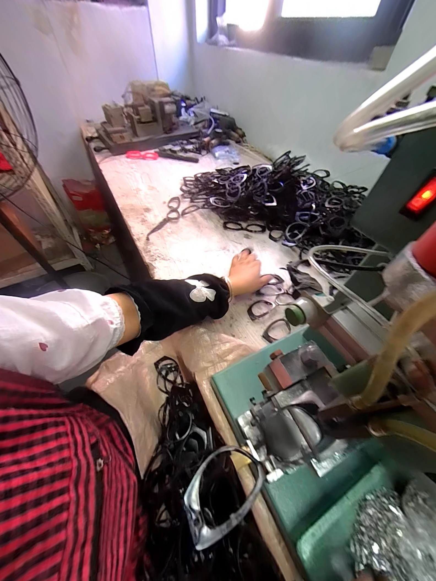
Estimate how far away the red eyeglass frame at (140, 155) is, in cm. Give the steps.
Edges: (125, 154), (158, 156)
Real span ≈ 16.0 cm
Span in the image = √((158 - 125)² + (156 - 154)²) = 33 px
Focal length ≈ 200 px
Distance = focal length × real span / span in the image = 200 × 16.0 / 33 = 97.0 cm
